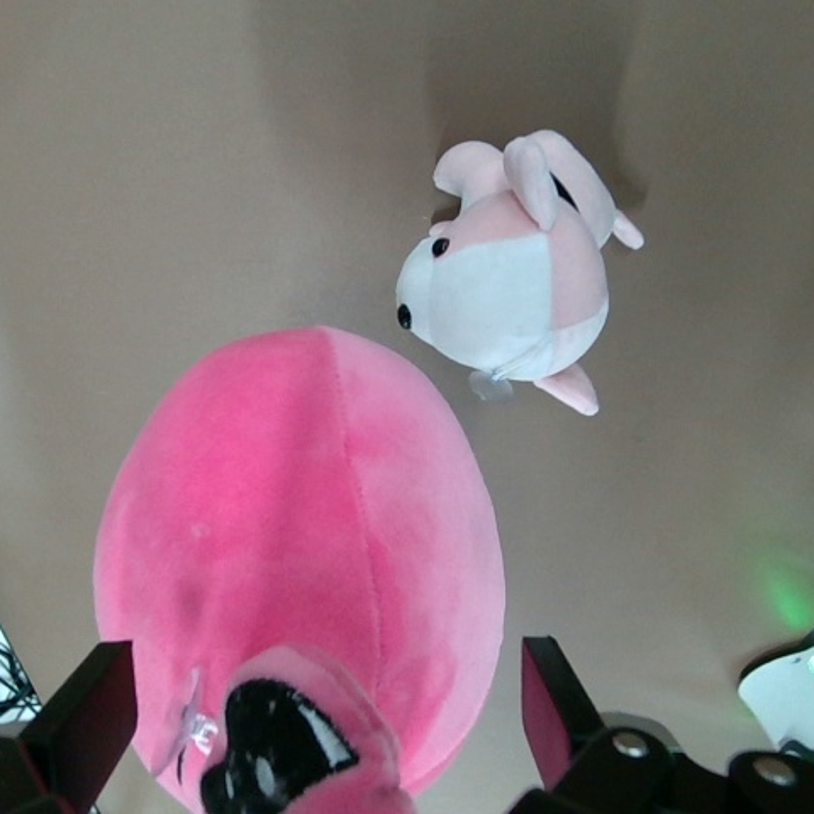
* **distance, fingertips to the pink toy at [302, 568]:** 21 mm
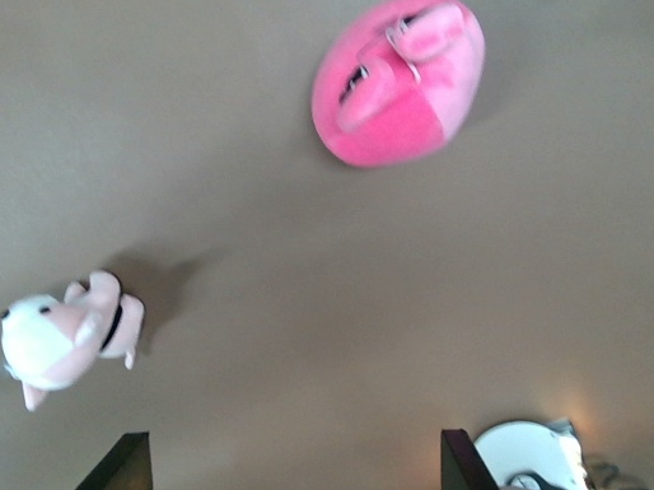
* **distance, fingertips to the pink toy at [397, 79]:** 347 mm
